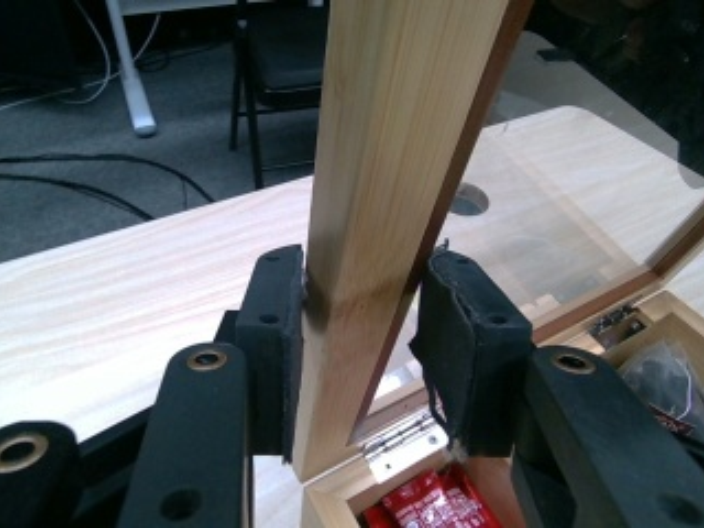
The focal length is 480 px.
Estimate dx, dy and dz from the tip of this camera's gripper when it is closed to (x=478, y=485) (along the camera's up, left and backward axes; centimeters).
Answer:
(-9.3, -5.5, -10.6)

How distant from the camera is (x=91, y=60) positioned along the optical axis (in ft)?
5.61

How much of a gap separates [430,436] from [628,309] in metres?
0.14

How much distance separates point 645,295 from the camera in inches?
10.74

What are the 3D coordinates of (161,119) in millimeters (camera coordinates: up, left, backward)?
(496, 656, -1603)

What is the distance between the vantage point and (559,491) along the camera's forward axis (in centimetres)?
7.0

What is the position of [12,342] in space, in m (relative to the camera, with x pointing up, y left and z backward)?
(-0.050, 0.218, -0.292)

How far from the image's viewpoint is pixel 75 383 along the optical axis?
0.28 metres

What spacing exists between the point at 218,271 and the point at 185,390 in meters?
0.30

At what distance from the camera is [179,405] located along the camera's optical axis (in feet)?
0.20

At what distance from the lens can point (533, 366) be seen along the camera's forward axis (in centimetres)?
7.2

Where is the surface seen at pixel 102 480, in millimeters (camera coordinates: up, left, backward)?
(-29, 33, -61)

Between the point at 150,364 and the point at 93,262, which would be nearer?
the point at 150,364

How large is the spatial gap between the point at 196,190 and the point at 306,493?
129.6cm

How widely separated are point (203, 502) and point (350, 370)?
8.7 centimetres

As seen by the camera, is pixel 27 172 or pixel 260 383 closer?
pixel 260 383

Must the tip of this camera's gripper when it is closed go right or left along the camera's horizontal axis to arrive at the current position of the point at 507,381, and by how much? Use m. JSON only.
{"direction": "right", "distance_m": 0.022}

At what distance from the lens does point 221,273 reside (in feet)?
1.15

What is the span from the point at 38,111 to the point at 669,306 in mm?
1885

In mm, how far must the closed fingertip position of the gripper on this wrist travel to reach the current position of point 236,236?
283

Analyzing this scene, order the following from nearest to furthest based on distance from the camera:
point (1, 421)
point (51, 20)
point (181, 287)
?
1. point (1, 421)
2. point (181, 287)
3. point (51, 20)

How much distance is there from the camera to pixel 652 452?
0.182ft

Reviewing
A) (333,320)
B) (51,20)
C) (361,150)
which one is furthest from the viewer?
(51,20)

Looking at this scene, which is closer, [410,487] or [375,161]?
[375,161]

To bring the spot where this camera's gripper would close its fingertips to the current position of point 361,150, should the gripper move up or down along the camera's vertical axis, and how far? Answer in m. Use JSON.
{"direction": "up", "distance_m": 0.025}

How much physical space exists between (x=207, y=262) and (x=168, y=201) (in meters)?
1.06

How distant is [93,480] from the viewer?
0.06 metres
